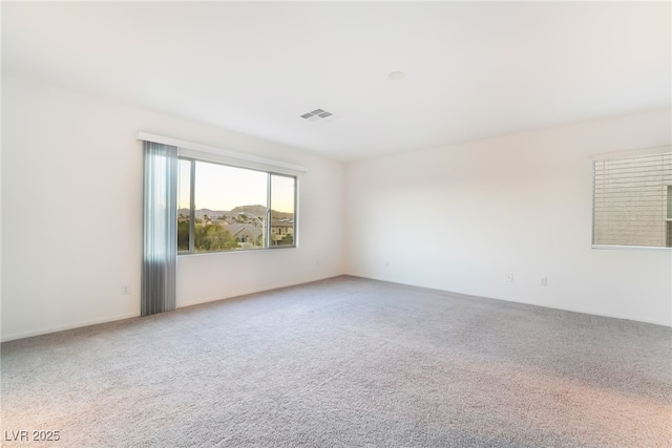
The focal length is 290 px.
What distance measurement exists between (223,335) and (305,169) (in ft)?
11.0

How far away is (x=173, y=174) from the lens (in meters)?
3.74

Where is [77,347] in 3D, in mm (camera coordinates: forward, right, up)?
(2639, -2355, -1127)

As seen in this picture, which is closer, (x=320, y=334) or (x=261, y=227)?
(x=320, y=334)

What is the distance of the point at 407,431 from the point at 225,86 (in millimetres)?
3273

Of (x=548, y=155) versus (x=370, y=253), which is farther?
(x=370, y=253)

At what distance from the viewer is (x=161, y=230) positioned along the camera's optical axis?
12.0 feet

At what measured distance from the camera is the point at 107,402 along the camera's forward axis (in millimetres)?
1864

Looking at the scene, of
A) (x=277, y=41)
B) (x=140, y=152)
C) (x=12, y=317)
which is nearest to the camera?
(x=277, y=41)

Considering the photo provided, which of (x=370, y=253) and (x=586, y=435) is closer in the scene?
(x=586, y=435)

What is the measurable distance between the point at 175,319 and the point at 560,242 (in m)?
5.12

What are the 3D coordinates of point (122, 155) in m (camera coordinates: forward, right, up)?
(3.41, -2.52, 0.80)

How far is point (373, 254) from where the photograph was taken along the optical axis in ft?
19.9

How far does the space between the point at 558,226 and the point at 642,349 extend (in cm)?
177

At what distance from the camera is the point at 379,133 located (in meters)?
4.43

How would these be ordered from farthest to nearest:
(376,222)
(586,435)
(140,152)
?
(376,222), (140,152), (586,435)

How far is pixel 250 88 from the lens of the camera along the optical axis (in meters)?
2.99

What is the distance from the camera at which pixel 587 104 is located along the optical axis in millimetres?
3303

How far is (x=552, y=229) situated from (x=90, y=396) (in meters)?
5.26

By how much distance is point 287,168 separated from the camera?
17.1 ft

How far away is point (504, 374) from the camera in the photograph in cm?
226

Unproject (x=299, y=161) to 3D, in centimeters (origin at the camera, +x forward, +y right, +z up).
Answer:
(546, -68, 119)

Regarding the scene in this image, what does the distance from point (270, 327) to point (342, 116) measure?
272 cm
